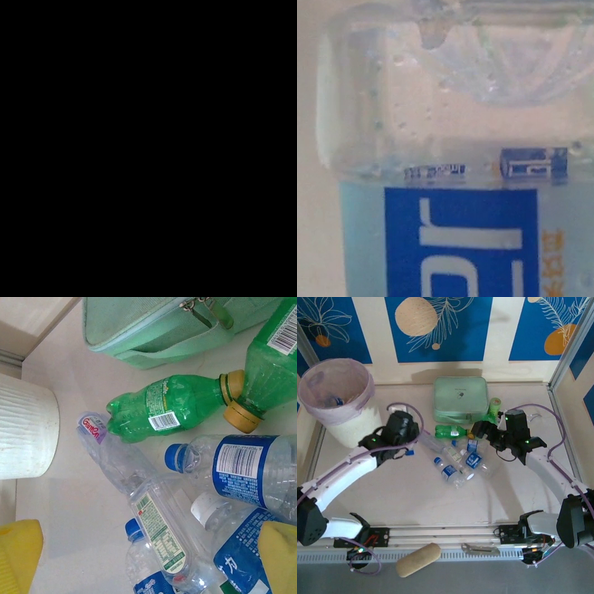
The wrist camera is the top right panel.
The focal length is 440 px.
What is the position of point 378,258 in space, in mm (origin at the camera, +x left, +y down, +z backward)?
(9, 15, -63)

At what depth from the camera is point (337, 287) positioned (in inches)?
11.55

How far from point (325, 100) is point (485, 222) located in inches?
11.76

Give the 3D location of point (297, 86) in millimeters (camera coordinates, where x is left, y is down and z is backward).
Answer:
(110, -47, -355)

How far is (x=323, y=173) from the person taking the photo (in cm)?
32.6

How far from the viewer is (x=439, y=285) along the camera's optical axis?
58 millimetres

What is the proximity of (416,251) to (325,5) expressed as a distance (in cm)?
36.8

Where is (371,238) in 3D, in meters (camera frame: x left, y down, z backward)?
(0.010, 0.012, -0.063)

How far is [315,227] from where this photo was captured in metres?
0.310

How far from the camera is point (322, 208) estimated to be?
31.6 cm

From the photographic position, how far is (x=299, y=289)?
0.963ft

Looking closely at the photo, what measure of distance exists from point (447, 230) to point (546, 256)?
13 mm

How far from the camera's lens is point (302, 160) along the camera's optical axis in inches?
12.99

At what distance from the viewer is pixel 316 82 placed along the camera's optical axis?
0.356 meters

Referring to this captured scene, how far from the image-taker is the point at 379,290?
6.3 centimetres
